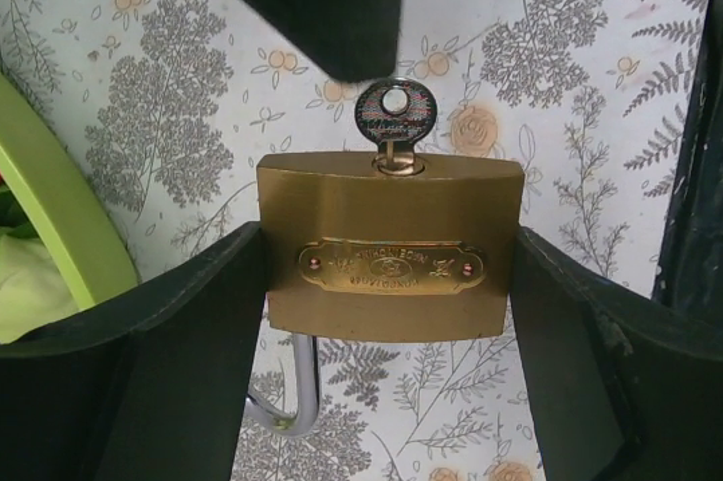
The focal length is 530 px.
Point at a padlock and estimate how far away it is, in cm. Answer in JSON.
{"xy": [391, 241], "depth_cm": 13.1}
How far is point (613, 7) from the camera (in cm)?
28.4
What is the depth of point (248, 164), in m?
0.305
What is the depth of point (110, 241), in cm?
28.6
